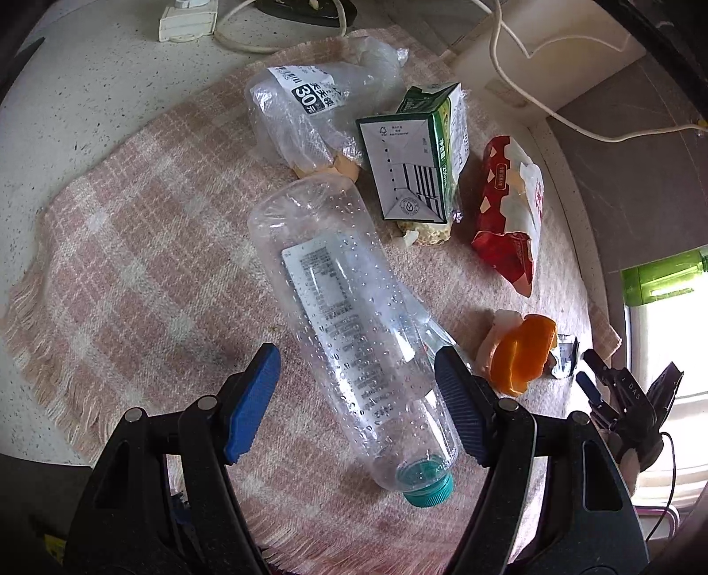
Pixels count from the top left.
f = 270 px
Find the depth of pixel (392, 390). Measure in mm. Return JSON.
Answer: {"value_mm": 128}
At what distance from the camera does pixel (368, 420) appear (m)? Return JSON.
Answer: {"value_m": 0.124}
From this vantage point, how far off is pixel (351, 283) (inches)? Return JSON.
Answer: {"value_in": 5.2}
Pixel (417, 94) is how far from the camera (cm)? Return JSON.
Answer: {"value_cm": 16.1}
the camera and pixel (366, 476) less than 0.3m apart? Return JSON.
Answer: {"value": true}
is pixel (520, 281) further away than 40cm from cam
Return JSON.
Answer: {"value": false}
